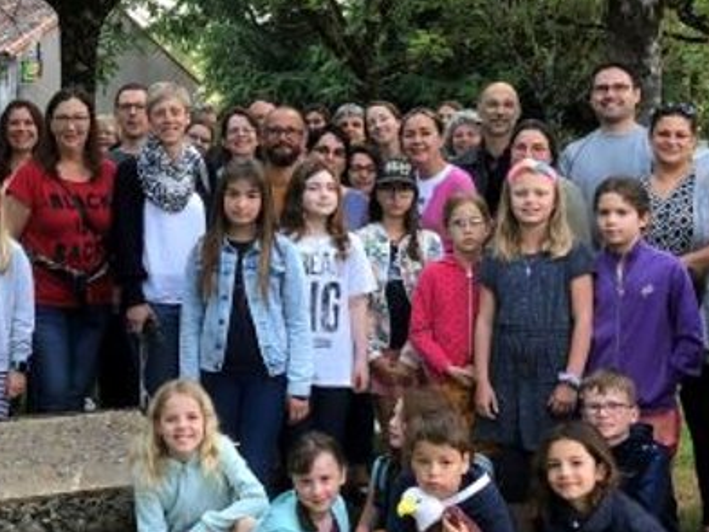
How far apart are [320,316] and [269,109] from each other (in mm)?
1797

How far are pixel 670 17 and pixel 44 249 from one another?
12.3m

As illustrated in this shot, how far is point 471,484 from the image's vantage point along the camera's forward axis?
181 inches

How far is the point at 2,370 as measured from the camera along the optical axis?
18.9 feet

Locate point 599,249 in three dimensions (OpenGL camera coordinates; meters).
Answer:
(1.00, 0.07, -5.52)

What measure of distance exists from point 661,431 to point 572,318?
61 cm

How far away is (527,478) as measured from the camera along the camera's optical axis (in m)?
5.30

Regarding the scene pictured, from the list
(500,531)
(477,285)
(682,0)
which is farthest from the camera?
(682,0)

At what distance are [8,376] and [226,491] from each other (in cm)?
143

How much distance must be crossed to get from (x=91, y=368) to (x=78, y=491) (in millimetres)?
1218

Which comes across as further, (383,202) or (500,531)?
(383,202)

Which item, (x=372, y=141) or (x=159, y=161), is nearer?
(x=159, y=161)

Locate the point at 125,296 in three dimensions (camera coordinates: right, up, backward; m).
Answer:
(-1.07, -0.14, -5.98)

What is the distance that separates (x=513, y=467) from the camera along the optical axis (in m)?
5.28

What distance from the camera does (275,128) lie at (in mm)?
6349

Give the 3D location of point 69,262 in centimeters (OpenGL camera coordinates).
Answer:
(-133, 2, -596)

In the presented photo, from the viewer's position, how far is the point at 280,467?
5.72 meters

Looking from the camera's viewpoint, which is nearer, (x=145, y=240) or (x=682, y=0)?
(x=145, y=240)

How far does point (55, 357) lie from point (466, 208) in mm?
2032

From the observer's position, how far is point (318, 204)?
5.65 m

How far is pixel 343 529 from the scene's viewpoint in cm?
485

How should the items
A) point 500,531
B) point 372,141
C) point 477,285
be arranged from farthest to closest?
point 372,141
point 477,285
point 500,531

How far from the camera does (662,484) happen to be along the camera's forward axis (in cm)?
512
